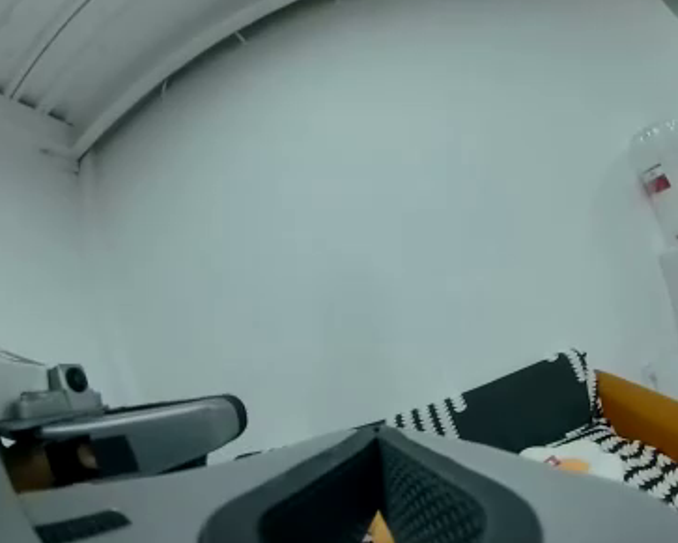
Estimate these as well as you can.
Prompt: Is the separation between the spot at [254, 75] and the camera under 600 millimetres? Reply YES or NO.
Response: NO.

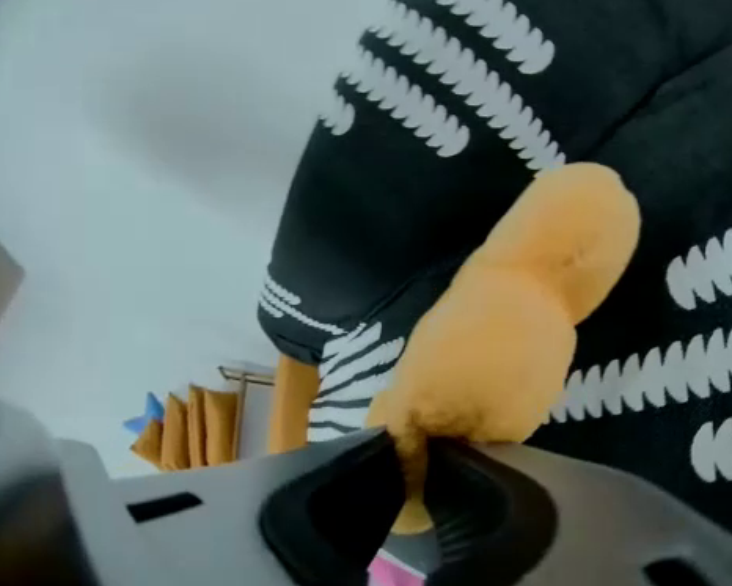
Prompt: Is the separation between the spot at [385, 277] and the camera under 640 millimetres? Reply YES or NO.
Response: YES.

